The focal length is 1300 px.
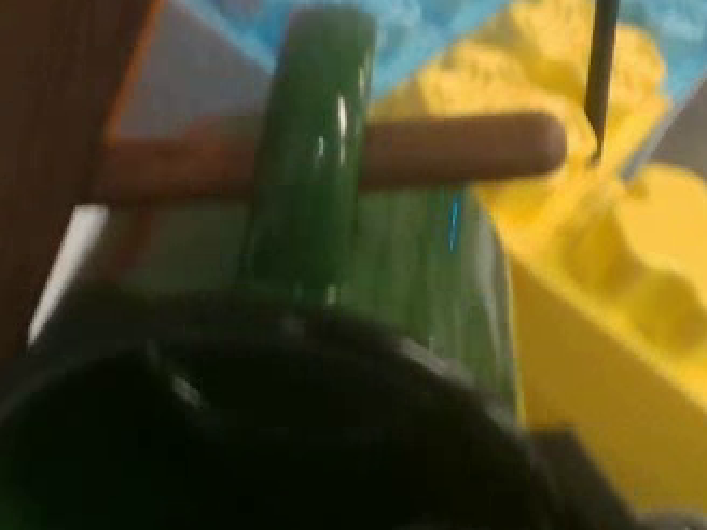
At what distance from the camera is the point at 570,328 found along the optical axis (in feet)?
2.788

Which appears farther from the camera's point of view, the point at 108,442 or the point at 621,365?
the point at 621,365

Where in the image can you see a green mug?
(244, 481)

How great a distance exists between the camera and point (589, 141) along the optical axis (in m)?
0.903

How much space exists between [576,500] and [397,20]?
2.474ft

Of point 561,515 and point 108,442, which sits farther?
point 108,442

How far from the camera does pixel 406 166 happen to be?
0.163 m

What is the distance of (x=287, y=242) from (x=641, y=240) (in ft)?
2.302

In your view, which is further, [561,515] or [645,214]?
[645,214]

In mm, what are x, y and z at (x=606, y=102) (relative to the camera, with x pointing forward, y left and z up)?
(927, -177, 114)

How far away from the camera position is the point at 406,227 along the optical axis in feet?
0.562

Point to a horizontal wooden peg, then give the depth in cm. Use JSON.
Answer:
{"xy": [451, 156], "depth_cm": 16.2}

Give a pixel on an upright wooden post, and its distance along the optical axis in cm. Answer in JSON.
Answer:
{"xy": [9, 182], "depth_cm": 16.1}

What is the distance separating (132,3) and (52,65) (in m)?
0.013

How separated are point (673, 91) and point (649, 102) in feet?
0.234

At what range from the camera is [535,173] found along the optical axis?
166 mm

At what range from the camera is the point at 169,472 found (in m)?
0.215

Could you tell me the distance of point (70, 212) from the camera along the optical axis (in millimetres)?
169

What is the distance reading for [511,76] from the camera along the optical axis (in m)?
0.910

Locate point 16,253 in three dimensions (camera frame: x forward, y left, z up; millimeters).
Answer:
(169, 44, 2)
